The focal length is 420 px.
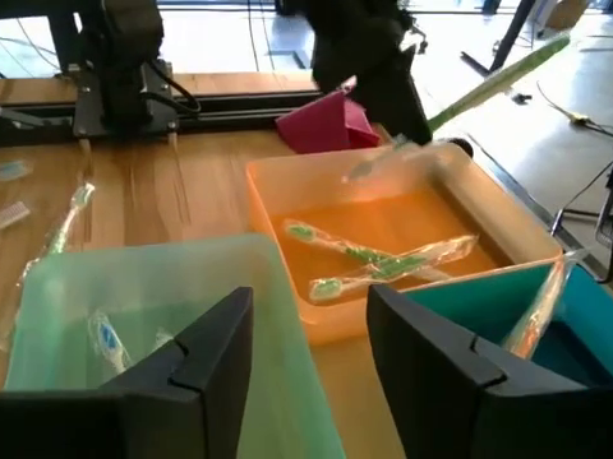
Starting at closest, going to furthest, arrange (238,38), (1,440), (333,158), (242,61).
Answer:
(1,440)
(333,158)
(242,61)
(238,38)

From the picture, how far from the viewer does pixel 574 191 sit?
2.10 metres

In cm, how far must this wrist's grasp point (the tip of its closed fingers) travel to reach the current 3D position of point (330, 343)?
25.8

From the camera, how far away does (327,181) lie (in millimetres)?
457

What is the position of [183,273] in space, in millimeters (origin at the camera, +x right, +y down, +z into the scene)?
(-104, 37, 341)

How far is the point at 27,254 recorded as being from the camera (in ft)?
1.20

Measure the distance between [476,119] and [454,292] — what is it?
8.146 feet

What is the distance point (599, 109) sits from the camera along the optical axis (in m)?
2.85

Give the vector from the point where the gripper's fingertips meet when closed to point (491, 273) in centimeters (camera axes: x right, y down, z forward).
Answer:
(14.6, 1.7, 23.7)

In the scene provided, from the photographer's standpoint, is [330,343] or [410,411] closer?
[410,411]

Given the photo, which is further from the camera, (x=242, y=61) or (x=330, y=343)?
(x=242, y=61)

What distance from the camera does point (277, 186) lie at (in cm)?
43.4

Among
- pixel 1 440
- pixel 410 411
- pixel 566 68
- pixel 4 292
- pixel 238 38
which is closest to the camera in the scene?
pixel 1 440

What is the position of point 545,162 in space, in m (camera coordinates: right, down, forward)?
(1.264, -0.356, 2.273)

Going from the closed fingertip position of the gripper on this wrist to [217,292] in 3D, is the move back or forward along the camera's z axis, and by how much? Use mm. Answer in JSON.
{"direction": "forward", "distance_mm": 253}

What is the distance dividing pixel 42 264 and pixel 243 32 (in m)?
3.12

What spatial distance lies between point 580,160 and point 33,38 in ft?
10.28

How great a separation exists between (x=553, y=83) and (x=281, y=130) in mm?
3220

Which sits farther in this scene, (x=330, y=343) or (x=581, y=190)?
(x=581, y=190)

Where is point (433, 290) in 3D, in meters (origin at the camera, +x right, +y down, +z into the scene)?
(0.098, 0.047, 0.329)

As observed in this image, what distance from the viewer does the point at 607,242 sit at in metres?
1.72

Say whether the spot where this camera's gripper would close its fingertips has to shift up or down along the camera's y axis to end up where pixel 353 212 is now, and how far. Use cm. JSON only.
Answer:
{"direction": "up", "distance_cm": 3.8}

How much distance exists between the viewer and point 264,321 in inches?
13.97

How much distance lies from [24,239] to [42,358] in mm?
153

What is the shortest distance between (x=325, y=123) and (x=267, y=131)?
92 mm

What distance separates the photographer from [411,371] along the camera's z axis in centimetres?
8.0

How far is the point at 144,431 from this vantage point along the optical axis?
3.8cm
